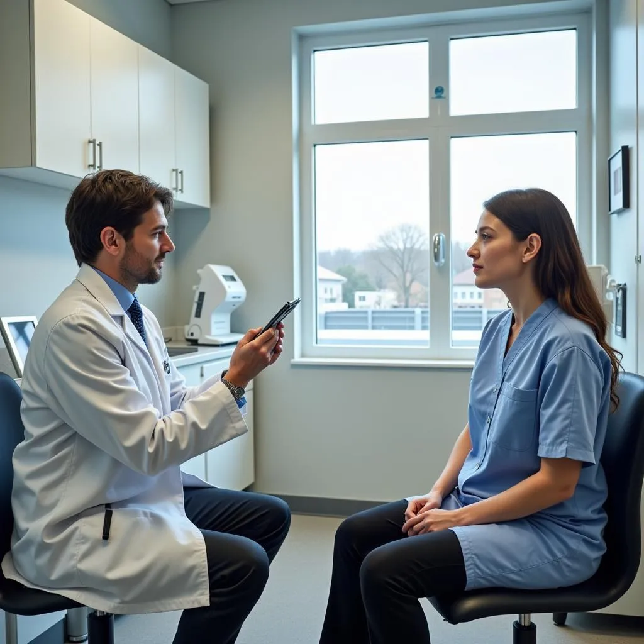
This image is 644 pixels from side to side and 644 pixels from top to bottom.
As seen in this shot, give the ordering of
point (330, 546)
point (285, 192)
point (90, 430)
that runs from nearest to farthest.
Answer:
point (90, 430)
point (330, 546)
point (285, 192)

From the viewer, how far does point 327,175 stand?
11.7ft

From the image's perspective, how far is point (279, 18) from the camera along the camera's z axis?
342 cm

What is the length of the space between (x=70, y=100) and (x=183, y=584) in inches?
69.5

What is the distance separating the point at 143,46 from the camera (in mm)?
3107

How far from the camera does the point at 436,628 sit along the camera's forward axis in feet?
7.38

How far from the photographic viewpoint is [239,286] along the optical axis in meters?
3.41

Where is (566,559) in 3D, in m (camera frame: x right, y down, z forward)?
(0.48, 0.47, 1.32)

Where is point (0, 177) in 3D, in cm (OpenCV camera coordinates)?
(-114, -51, 239)

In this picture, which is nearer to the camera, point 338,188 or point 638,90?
point 638,90

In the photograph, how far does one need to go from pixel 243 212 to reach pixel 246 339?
6.94 feet

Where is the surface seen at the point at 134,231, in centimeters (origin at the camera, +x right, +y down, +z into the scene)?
(-43, -21, 155)

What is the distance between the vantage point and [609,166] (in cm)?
300

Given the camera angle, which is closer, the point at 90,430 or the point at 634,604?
the point at 90,430

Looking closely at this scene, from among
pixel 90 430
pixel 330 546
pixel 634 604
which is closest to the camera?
pixel 90 430

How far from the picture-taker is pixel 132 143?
9.05 feet

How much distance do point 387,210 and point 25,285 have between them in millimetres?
1800

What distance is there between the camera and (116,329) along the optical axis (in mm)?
1437

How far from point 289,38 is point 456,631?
2.80 m

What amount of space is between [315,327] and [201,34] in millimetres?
1666

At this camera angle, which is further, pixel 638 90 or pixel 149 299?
pixel 149 299

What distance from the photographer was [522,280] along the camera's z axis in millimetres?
1521

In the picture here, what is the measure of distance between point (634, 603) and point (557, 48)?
2494 mm
